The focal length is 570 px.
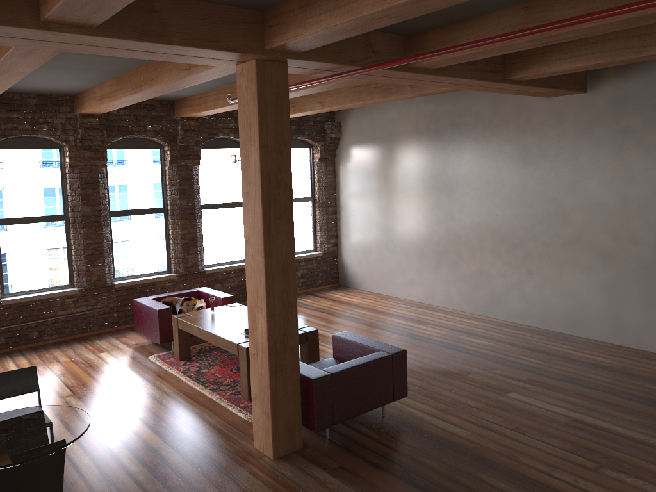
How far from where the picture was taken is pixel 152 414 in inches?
212

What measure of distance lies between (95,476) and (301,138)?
23.2 feet

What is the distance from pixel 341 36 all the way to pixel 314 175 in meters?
7.04

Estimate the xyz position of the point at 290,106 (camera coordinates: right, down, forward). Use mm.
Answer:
(-586, -1768, 8869)

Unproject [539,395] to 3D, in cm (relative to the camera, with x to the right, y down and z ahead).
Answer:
(205, 171, 551)

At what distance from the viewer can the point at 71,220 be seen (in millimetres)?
8001

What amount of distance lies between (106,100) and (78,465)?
414 cm

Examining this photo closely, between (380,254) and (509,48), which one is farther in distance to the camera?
(380,254)

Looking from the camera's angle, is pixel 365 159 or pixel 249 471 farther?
pixel 365 159

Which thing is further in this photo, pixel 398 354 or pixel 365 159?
pixel 365 159

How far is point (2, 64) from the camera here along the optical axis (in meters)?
4.26

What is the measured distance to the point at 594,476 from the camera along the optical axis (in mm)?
4068

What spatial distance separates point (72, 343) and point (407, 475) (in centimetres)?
547

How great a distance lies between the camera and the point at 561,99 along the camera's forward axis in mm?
7242

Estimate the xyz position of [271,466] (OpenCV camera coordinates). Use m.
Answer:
(-0.44, 1.89, 4.36)

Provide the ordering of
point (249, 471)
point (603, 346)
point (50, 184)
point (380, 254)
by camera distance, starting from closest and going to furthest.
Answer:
point (249, 471) < point (603, 346) < point (50, 184) < point (380, 254)

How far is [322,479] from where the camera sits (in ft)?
13.6

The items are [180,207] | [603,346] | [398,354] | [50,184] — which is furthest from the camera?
[180,207]

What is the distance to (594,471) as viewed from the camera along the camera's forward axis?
13.5ft

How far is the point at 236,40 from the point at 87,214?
16.8 feet

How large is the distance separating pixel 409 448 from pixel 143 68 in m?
4.41

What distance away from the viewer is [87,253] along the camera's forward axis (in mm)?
8087

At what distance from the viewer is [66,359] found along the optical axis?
7108 mm
